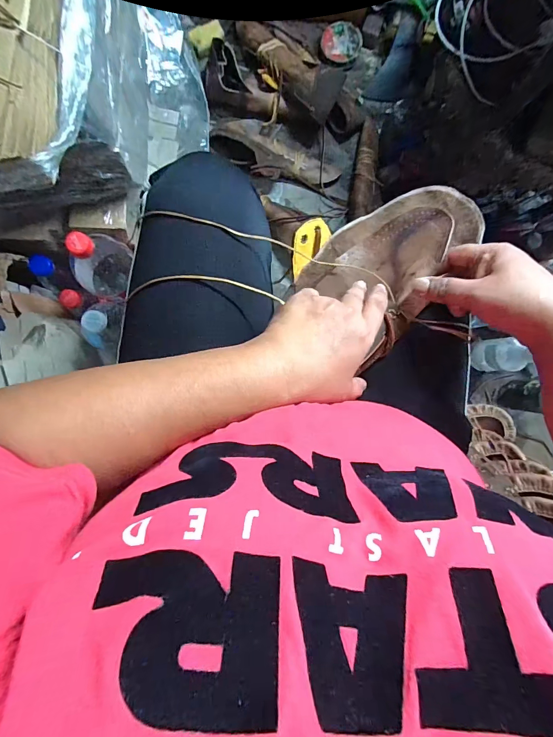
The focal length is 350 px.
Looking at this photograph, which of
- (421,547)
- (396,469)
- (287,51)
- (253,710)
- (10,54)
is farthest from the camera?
(287,51)

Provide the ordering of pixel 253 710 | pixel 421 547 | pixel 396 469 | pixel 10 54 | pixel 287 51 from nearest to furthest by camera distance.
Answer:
pixel 253 710 < pixel 421 547 < pixel 396 469 < pixel 10 54 < pixel 287 51

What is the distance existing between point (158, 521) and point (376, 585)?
0.327 ft

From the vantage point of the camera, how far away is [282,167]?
29.51 inches

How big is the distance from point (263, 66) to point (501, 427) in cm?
87.0

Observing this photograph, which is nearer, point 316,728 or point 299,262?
point 316,728

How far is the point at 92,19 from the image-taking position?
0.357 metres

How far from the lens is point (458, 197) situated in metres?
0.348

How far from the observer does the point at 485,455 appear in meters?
0.559

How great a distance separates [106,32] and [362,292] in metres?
0.411

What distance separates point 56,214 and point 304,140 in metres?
0.547

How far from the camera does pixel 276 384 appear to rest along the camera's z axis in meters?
0.261

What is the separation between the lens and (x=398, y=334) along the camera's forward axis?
34.4 centimetres

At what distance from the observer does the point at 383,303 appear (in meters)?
0.322

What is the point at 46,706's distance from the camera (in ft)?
0.335

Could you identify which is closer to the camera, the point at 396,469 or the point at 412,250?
the point at 396,469

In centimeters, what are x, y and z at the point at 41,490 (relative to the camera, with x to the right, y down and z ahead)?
(-12.2, 6.3, 18.4)

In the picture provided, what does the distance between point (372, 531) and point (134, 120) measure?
594mm

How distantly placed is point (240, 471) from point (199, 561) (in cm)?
4.8

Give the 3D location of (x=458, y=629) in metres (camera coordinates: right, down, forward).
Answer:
(0.072, 0.104, 0.141)

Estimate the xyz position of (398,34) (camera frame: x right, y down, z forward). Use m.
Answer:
(0.257, -0.707, 0.749)

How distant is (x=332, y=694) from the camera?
127 millimetres

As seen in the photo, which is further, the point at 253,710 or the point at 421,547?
the point at 421,547
